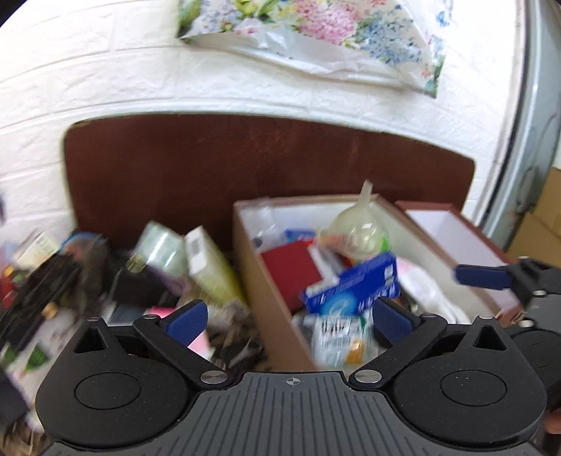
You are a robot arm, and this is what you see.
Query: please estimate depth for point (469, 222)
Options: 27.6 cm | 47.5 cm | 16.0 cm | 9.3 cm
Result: 47.5 cm
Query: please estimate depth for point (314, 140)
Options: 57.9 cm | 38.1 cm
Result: 38.1 cm
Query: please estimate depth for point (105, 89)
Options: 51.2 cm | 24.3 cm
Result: 24.3 cm
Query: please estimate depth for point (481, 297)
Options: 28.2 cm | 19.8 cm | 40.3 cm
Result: 28.2 cm
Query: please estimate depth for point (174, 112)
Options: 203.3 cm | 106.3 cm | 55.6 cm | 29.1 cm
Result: 29.1 cm
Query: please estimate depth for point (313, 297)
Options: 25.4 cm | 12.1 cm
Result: 25.4 cm
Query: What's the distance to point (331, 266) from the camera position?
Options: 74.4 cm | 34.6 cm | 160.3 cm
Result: 34.6 cm
